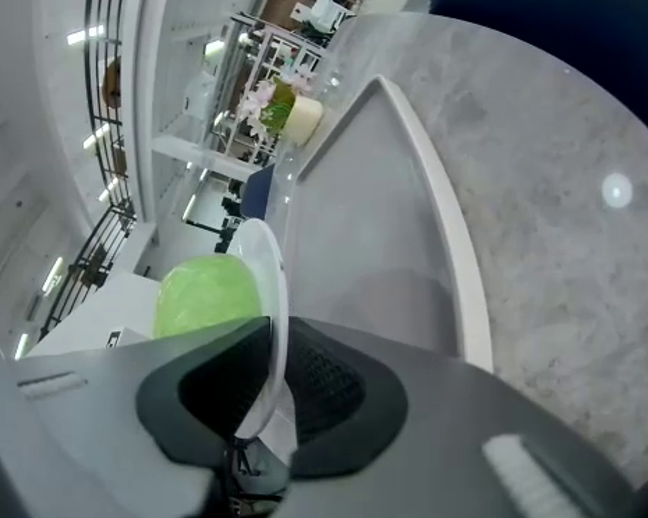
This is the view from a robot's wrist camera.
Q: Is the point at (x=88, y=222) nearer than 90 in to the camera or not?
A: no
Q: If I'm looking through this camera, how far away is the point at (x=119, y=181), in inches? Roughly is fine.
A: The point at (x=119, y=181) sits about 123 in away.
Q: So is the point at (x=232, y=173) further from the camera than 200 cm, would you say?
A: yes
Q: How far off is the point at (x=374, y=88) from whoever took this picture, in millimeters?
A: It's 229 mm away.
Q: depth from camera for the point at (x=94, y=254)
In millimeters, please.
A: Close to 3153 mm.
